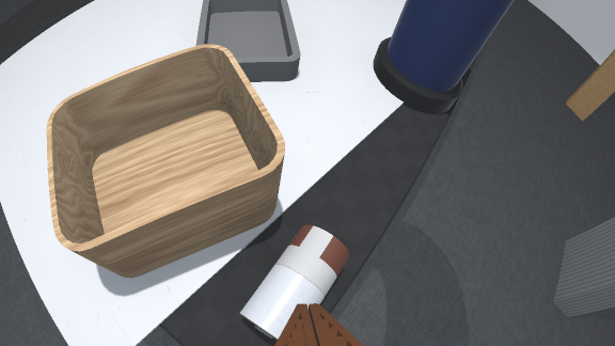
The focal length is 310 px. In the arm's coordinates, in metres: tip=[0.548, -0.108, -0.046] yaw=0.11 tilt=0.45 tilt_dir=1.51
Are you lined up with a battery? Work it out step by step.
Battery: pixel (296, 279)
Spot straight below the gripper: (302, 313)
Gap right in the picture ≈ -0.003 m
Gap up in the picture ≈ 0.016 m
Picture right, in the arm's axes = (cos(yaw), sin(yaw)) = (cos(0.11), sin(0.11)) = (0.994, 0.110)
Picture up, in the arm's axes = (-sin(yaw), cos(yaw)) = (-0.110, 0.994)
Move = gap right * picture right + gap up * picture up = -0.003 * (0.994, 0.110) + 0.016 * (-0.110, 0.994) = (-0.005, 0.016) m
New position = tip + move = (0.548, -0.108) + (-0.005, 0.016) = (0.543, -0.092) m
Length of the move = sqrt((-0.005)^2 + 0.016^2) = 0.017 m
Lined up (within 0.02 m)? 0.017 < 0.02, so yes
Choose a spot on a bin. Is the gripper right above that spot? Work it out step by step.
Bin: pixel (162, 161)
Spot straight below the gripper: (302, 313)
Gap right in the picture ≈ -0.092 m
Gap up in the picture ≈ 0.099 m
Picture right, in the arm's axes = (cos(yaw), sin(yaw)) = (cos(0.11), sin(0.11)) = (0.994, 0.110)
Picture up, in the arm's axes = (-sin(yaw), cos(yaw)) = (-0.110, 0.994)
Move = gap right * picture right + gap up * picture up = -0.092 * (0.994, 0.110) + 0.099 * (-0.110, 0.994) = (-0.102, 0.088) m
New position = tip + move = (0.548, -0.108) + (-0.102, 0.088) = (0.446, -0.020) m
Length of the move = sqrt((-0.102)^2 + 0.088^2) = 0.135 m
Lined up (within 0.02 m)? 0.135 >= 0.02, so no
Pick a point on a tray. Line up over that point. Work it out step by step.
Tray: pixel (253, 33)
Spot straight below the gripper: (302, 313)
Gap right in the picture ≈ -0.037 m
Gap up in the picture ≈ 0.249 m
Picture right, in the arm's axes = (cos(yaw), sin(yaw)) = (cos(0.11), sin(0.11)) = (0.994, 0.110)
Picture up, in the arm's axes = (-sin(yaw), cos(yaw)) = (-0.110, 0.994)
Move = gap right * picture right + gap up * picture up = -0.037 * (0.994, 0.110) + 0.249 * (-0.110, 0.994) = (-0.064, 0.243) m
New position = tip + move = (0.548, -0.108) + (-0.064, 0.243) = (0.484, 0.135) m
Length of the move = sqrt((-0.064)^2 + 0.243^2) = 0.251 m
Lined up already (within 0.02 m)? 0.251 >= 0.02, so no
